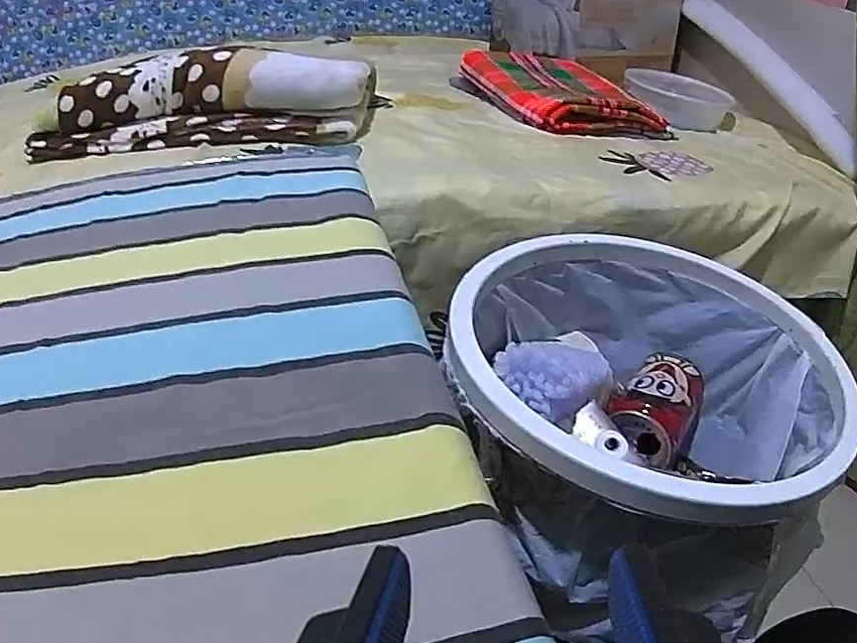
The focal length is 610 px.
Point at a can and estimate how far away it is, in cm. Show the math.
Location: (655, 408)
Edges: (631, 379), (691, 435)
Apparent size = √((691 - 631)² + (435 - 379)²) = 82 px
Physical size ≈ 5.3 cm
Distance from the camera = focal length × physical size / apparent size = 610 × 5.3 / 82 = 39.4 cm
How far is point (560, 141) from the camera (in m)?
0.831
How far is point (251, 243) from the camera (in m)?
0.360
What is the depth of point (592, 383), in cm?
32.6
